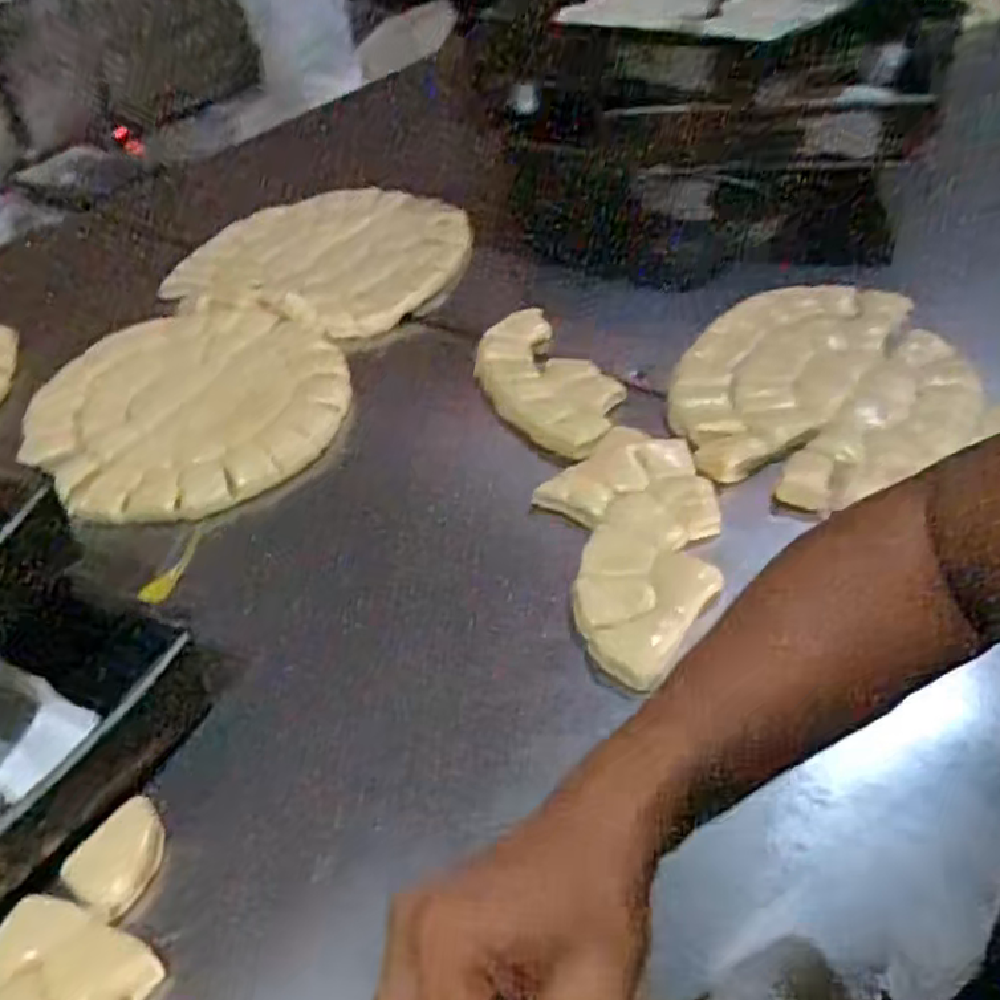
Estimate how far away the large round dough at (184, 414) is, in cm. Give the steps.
Edges: (21, 463), (344, 355)
Physical size ≈ 31.1 cm
Size in the image = √((344 - 21)² + (463 - 355)²) = 341 px
Focal length ≈ 960 px
Depth = focal length × physical size / size in the image = 960 × 31.1 / 341 = 87.6 cm
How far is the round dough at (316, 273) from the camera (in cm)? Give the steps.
Edges: (159, 294), (470, 226)
Physical size ≈ 37.8 cm
Size in the image = √((470 - 159)² + (294 - 226)²) = 318 px
Depth = focal length × physical size / size in the image = 960 × 37.8 / 318 = 114.1 cm
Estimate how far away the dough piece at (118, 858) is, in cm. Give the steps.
Edges: (161, 817), (77, 901)
Physical size ≈ 6.8 cm
Size in the image = √((161 - 77)² + (901 - 817)²) = 119 px
Depth = focal length × physical size / size in the image = 960 × 6.8 / 119 = 54.9 cm
